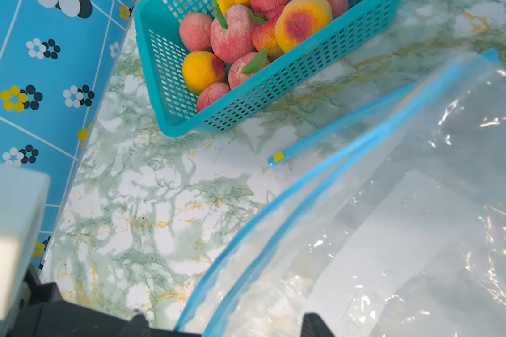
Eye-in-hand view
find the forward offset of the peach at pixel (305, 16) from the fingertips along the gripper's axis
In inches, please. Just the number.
13.1

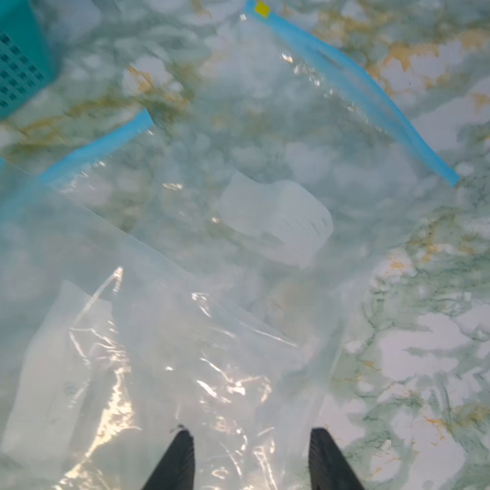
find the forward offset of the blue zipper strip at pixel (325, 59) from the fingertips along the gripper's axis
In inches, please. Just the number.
12.5

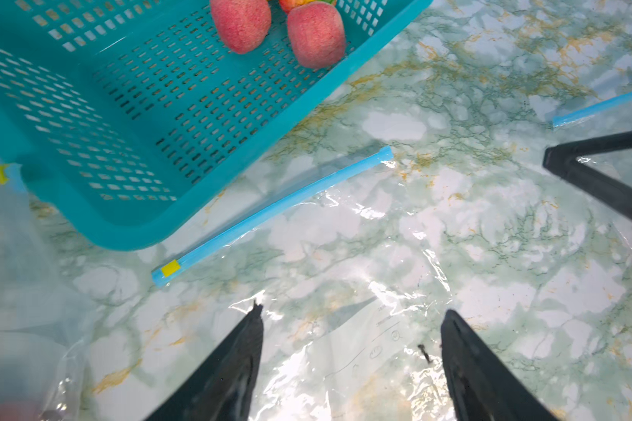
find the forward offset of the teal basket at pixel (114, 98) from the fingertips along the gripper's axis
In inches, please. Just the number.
8.8

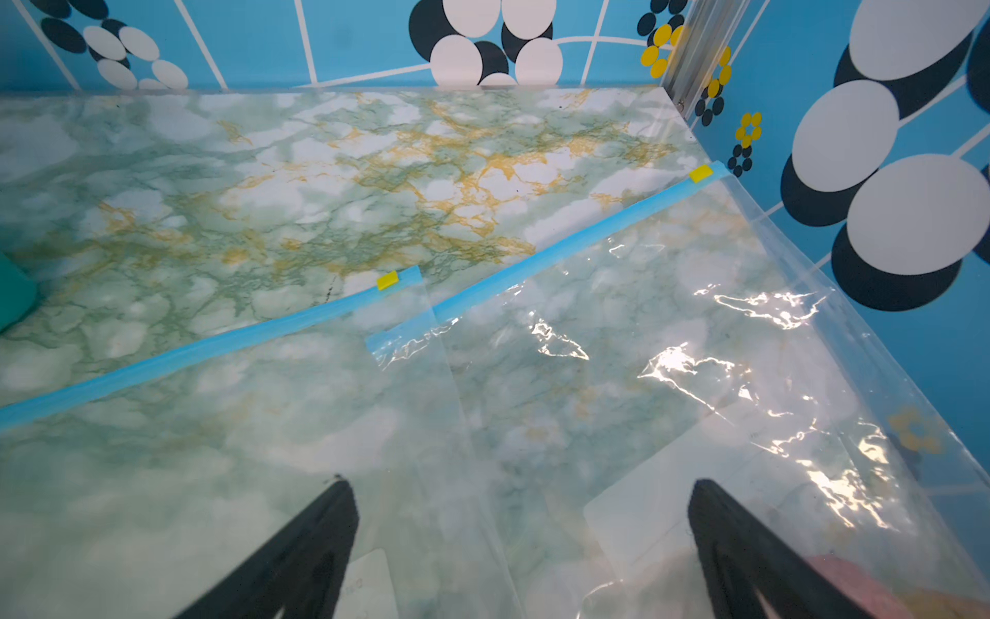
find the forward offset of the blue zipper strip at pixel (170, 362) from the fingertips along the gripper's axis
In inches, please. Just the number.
3.9

